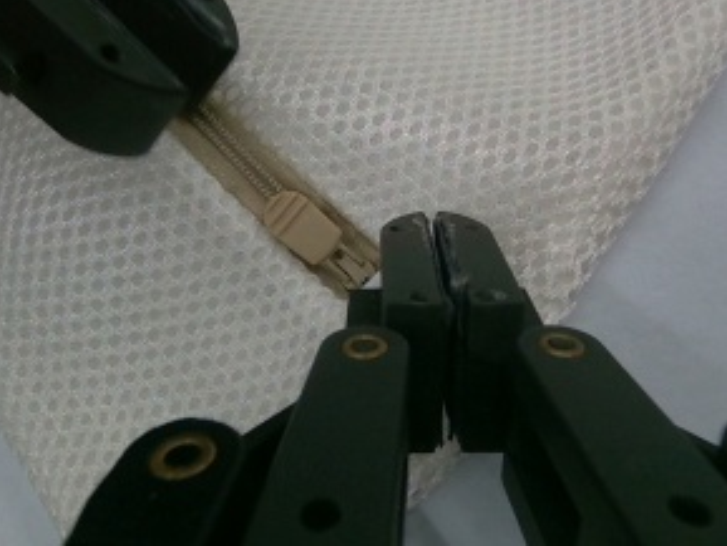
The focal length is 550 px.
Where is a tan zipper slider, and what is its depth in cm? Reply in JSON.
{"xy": [298, 225], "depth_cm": 10.2}
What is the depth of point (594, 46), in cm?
11.2
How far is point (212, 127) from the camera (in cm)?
10.9
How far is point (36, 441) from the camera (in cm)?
10.0
